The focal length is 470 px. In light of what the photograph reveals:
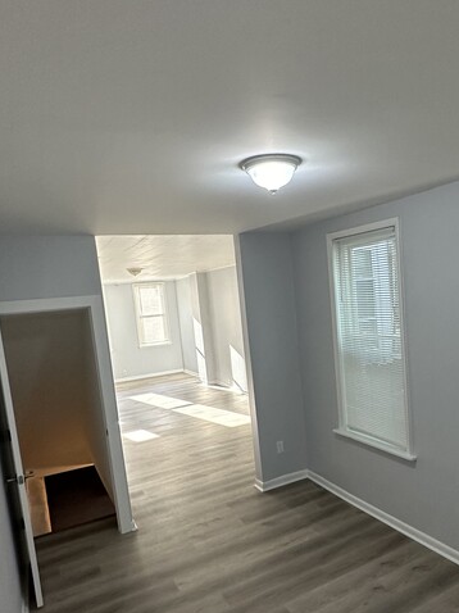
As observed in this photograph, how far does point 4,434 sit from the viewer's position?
3.43 m

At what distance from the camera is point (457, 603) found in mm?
2523

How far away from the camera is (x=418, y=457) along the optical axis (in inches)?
126

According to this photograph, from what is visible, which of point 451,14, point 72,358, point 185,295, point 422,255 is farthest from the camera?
point 185,295

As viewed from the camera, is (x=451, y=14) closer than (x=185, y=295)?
Yes

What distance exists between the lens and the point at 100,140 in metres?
1.83

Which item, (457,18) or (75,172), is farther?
(75,172)

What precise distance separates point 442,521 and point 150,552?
2.25 metres

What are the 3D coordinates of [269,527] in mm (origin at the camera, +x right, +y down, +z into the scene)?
(353, 1861, 3775)

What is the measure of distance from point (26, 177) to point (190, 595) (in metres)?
2.66

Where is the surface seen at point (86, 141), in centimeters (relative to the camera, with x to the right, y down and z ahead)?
(-50, -59, 184)

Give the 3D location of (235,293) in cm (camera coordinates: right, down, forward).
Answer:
(18, -23, 951)

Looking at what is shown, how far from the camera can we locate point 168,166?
2183mm

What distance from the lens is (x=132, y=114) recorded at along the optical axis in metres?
1.61

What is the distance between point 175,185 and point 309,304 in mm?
2210

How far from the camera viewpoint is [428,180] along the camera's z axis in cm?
271

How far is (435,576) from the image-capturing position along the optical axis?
9.20 feet

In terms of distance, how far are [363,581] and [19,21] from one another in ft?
10.8

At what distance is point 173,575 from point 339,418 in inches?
72.7

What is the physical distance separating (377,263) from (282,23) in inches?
103

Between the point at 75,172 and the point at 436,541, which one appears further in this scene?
the point at 436,541

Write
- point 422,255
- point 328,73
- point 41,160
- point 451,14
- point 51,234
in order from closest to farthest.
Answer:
point 451,14 → point 328,73 → point 41,160 → point 422,255 → point 51,234

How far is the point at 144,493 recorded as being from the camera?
16.0ft
